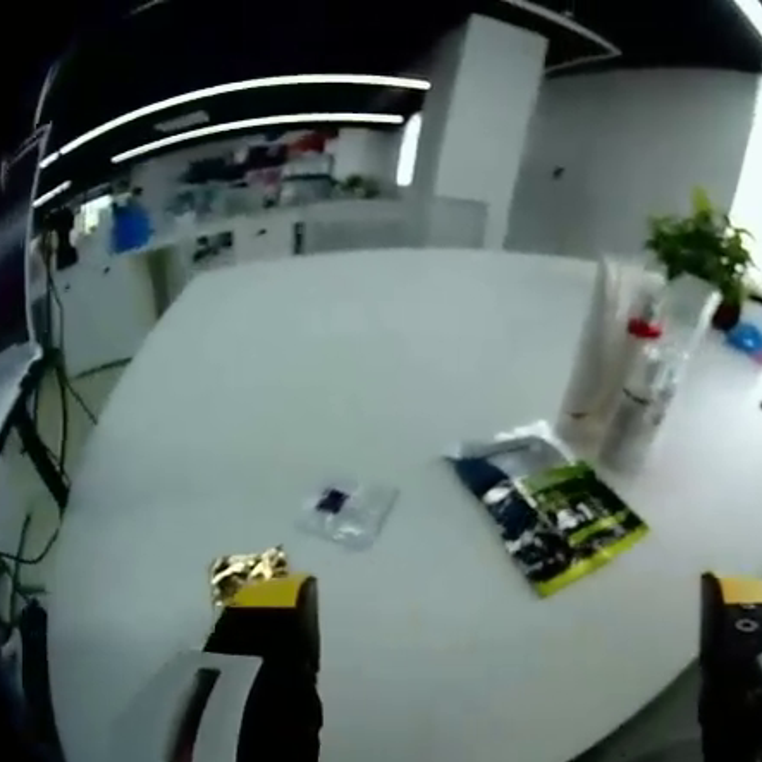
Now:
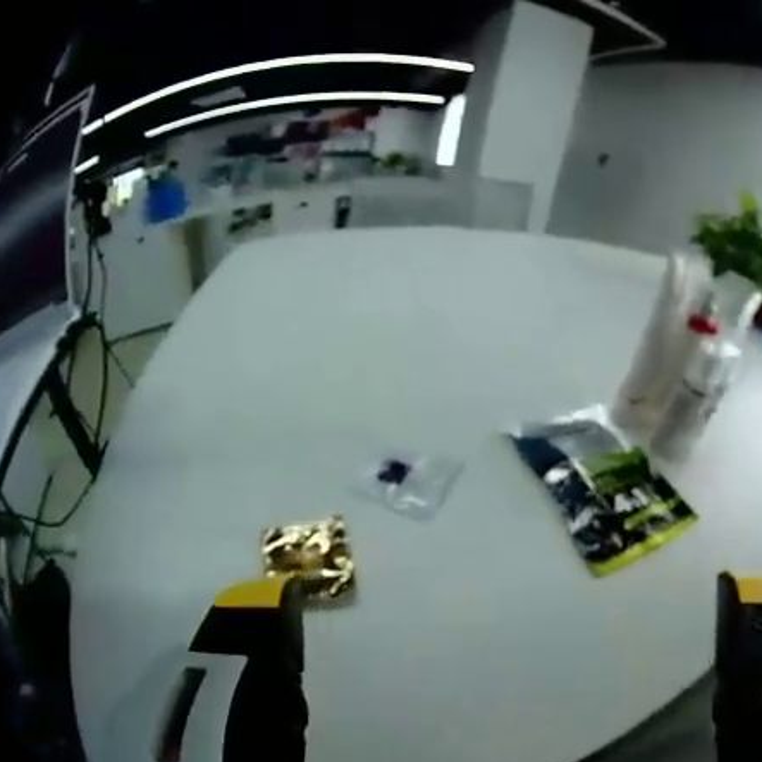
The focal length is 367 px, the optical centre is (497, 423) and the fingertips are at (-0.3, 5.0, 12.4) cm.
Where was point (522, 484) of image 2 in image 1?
[460, 506]
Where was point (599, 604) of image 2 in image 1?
[544, 625]
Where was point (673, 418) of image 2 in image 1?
[618, 429]
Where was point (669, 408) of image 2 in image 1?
[614, 418]
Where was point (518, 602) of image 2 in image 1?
[457, 627]
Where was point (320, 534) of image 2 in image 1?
[263, 563]
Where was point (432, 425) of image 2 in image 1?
[372, 452]
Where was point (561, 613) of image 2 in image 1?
[503, 636]
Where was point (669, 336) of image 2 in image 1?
[608, 344]
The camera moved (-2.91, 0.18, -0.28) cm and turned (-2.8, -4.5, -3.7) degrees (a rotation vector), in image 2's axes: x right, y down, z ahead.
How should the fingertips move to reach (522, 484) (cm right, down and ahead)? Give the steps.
Match in image 1: (460, 506)
Lens distortion: small
Without the rotation = (460, 506) rotated by (2.8, 4.5, 3.7) degrees = (485, 485)
Parallax in x = 485 - 522 = -37 px
Pixels from centre = 485 - 497 = -12 px
Depth = (focal length × move right - pixels from centre × move ahead) / parallax = (367 × (-2.91) - (-12) × (-0.28)) / (-37) = (-1067.97 - 3.36) / (-37) = -1071.33 / (-37) = 29.0 cm
Right of the camera = (x - centre x) × depth / focal length = (522 - 497) × 29.0 / 367 = 2.0 cm
Down from the camera = (y - centre y) × depth / focal length = (484 - 423) × 29.0 / 367 = 4.8 cm
Offset = (right, down, depth) - fingertips = (2.0, 4.8, 29.0) - (-0.3, 5.0, 12.4) = (2.3, -0.2, 16.6) cm
Is that point where the fingertips would close? no
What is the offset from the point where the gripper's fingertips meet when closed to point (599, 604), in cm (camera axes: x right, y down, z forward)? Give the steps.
Match in image 1: (544, 625)
Lens distortion: too large to triangulate
Depth by eye ≈ 21.4 cm
Right of the camera ≈ 6.7 cm
Down from the camera ≈ 12.0 cm
Offset = (right, down, depth) - fingertips = (6.7, 12.0, 21.4) - (-0.3, 5.0, 12.4) = (7.0, 7.0, 9.0) cm
Is that point where the fingertips would close? no
